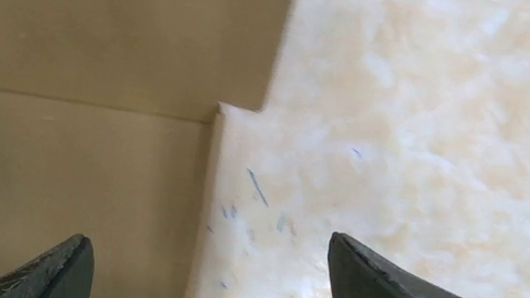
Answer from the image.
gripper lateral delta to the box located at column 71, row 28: Left 0.068 meters.
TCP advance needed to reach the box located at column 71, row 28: 0.118 meters.
